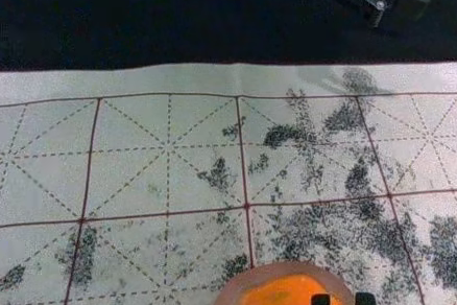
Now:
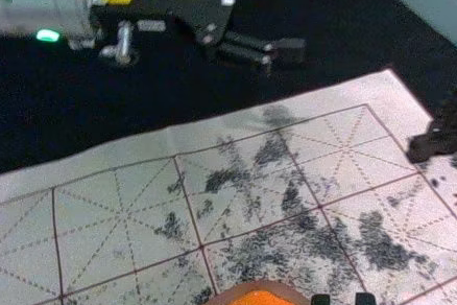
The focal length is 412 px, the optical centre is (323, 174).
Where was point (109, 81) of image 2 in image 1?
[184, 0]
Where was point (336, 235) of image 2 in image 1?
[402, 233]
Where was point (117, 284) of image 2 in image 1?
[144, 223]
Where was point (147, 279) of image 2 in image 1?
[179, 226]
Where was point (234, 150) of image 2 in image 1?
[304, 107]
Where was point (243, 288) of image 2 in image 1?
[285, 268]
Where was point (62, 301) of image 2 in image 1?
[80, 225]
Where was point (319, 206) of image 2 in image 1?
[389, 194]
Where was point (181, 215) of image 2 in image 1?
[231, 164]
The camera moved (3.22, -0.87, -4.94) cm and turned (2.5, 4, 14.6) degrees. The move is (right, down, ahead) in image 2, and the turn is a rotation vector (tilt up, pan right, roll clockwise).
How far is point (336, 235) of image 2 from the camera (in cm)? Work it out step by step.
In image 1: (402, 233)
Lens distortion: small
Corrected for the turn = (402, 233) rotated by (-2.5, -4, -14.6) degrees = (388, 232)
Parallax in x = 388 - 336 = 52 px
Pixels from centre = 388 - 323 = 65 px
Depth = (focal length × move right - pixels from centre × move ahead) / parallax = (412 × 3.22 - 65 × (-4.94)) / 52 = (1326.64 - (-321.1)) / 52 = 1647.74 / 52 = 31.7 cm
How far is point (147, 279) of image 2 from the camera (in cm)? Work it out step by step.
In image 1: (179, 226)
Lens distortion: small
Corrected for the turn = (179, 226) rotated by (-2.5, -4, -14.6) degrees = (166, 285)
Parallax in x = 166 - 147 = 19 px
Pixels from centre = 166 - 323 = -157 px
Depth = (focal length × move right - pixels from centre × move ahead) / parallax = (412 × 3.22 - (-157) × (-4.94)) / 19 = (1326.64 - 775.58) / 19 = 551.06 / 19 = 29.0 cm
